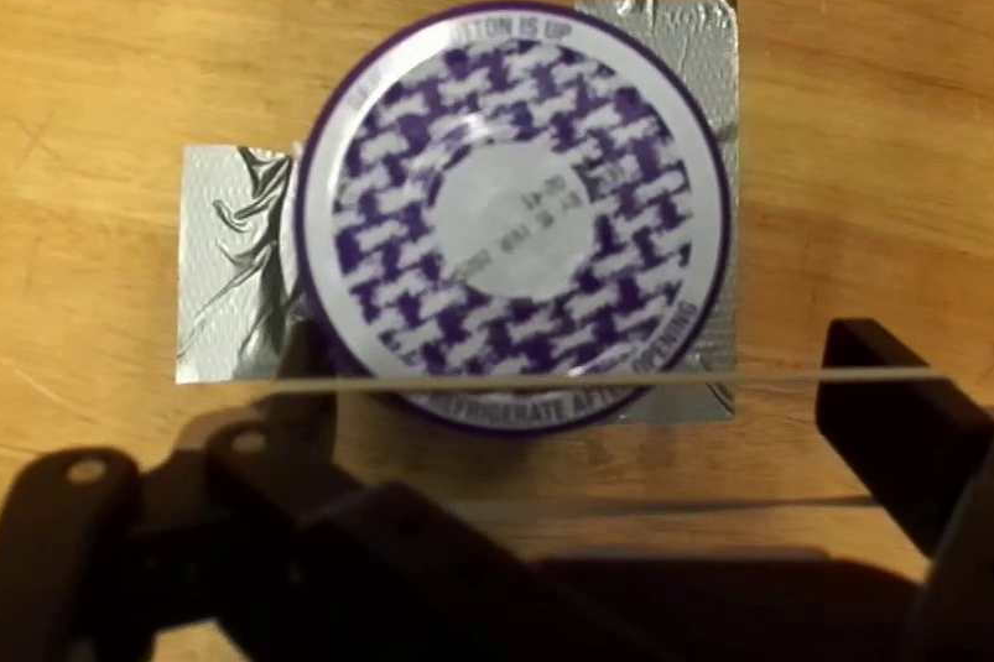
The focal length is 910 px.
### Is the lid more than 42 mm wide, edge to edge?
yes

